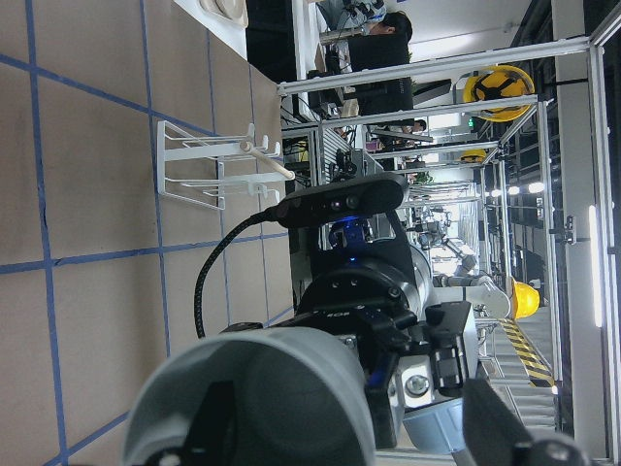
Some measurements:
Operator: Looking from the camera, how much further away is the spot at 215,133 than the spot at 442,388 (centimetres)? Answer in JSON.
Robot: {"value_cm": 83.2}
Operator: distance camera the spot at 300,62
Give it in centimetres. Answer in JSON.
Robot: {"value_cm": 200.8}
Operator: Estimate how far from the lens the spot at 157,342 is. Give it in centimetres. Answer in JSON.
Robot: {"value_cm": 76.7}
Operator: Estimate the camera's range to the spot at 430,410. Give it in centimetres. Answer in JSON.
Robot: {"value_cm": 26.9}
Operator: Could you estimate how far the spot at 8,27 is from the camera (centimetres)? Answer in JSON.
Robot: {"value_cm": 51.5}
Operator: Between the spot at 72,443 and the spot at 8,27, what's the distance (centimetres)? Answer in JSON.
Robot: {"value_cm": 51.3}
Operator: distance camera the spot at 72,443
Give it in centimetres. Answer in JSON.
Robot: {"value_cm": 57.7}
